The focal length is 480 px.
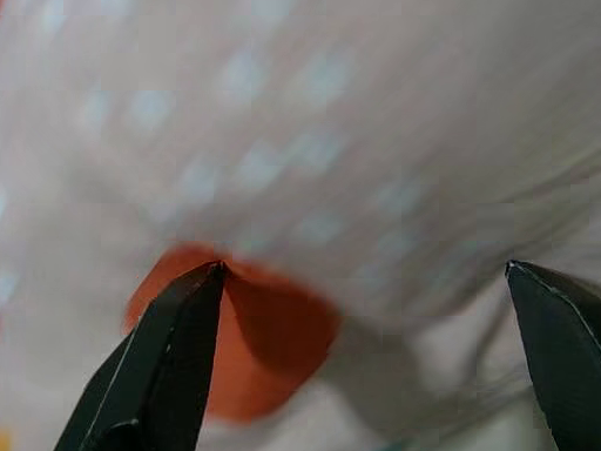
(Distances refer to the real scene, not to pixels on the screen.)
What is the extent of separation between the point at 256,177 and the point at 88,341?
72 mm

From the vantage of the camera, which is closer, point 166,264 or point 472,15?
point 472,15

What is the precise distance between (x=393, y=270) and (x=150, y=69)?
0.203 feet

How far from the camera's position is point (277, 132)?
0.080 m

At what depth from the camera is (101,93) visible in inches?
3.52

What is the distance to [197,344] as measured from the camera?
0.301 feet

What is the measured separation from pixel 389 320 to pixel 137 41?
80mm

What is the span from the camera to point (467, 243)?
0.100 metres

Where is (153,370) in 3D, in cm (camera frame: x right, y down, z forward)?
(-2.3, 2.2, 7.5)

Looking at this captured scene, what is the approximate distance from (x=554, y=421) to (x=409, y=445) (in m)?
0.059

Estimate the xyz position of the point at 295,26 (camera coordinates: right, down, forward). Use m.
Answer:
(-0.001, -0.031, 0.073)

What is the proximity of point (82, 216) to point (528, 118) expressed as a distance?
0.302 feet

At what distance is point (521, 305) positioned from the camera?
0.099 meters

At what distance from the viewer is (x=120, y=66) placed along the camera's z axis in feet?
0.281

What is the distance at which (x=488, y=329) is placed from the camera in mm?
113

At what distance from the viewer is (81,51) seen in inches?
3.50

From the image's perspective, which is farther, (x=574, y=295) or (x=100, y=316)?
(x=100, y=316)

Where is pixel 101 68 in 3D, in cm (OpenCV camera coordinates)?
(-3.6, -2.8, 8.8)

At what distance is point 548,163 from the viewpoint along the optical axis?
8.8 cm

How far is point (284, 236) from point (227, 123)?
0.081 ft

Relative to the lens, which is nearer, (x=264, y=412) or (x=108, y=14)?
(x=108, y=14)
